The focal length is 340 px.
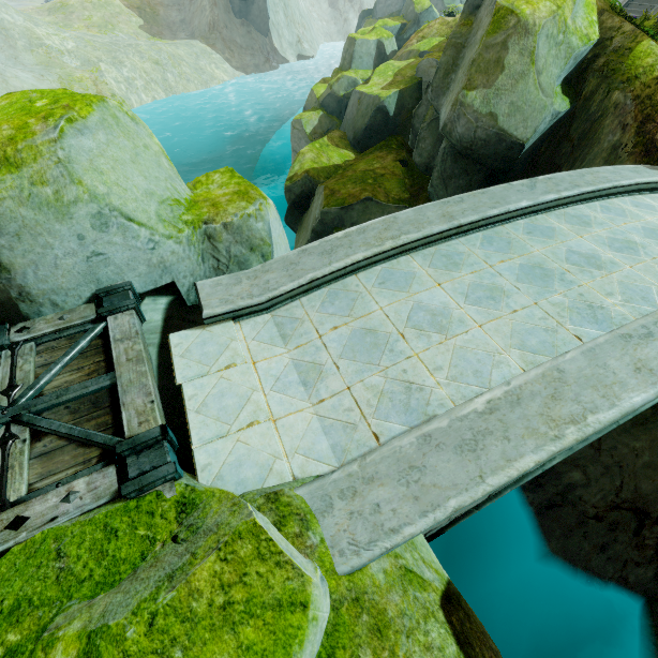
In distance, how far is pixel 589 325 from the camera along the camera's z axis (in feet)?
13.7

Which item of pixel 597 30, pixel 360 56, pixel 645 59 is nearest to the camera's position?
pixel 645 59

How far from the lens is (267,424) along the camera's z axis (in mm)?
3655

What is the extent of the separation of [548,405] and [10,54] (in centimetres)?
4897

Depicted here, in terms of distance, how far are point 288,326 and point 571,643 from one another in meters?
12.5

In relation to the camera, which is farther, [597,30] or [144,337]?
[597,30]

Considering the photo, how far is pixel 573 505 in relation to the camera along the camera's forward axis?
30.9 ft

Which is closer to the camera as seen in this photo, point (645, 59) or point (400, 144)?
point (645, 59)

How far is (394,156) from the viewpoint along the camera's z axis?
15.4 metres

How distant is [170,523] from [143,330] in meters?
2.69

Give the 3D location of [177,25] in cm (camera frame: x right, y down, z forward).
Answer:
(-2061, -4144, 4637)

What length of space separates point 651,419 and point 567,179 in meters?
6.63

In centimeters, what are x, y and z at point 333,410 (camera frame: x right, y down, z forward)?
(6, 91, 383)

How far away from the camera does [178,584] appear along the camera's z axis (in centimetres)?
208

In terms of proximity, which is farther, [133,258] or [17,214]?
[133,258]

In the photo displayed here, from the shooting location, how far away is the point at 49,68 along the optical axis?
31.9 metres

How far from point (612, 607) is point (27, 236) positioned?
1512 centimetres

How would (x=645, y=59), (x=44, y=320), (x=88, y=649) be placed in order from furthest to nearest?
(x=645, y=59) > (x=44, y=320) > (x=88, y=649)

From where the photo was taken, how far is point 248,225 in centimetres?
555

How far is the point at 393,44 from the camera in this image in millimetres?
23311

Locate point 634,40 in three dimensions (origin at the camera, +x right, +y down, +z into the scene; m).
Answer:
(7.62, -7.19, 8.31)

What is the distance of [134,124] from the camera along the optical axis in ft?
16.4

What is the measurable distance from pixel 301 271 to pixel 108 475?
3.13 meters
